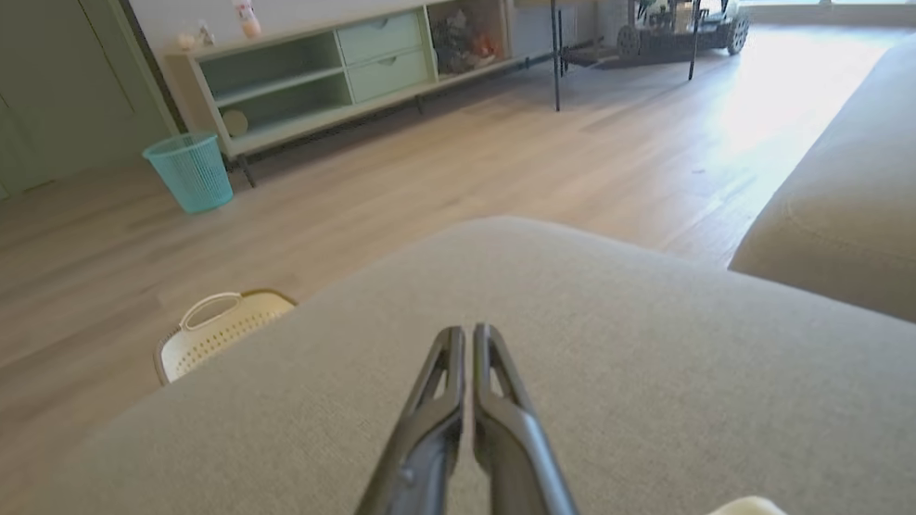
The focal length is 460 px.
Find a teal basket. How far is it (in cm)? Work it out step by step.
Location: (185, 155)
Opposite edges: (164, 181), (222, 164)
Span in the image = sqrt((222 - 164)**2 + (181 - 164)**2) = 60 px
Actual span ~ 21.9 cm
Distance = focal length * actual span / span in the image = 460 * 21.9 / 60 = 167.9 cm
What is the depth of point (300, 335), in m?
0.379
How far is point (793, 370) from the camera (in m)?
0.254
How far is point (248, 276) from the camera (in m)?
1.283
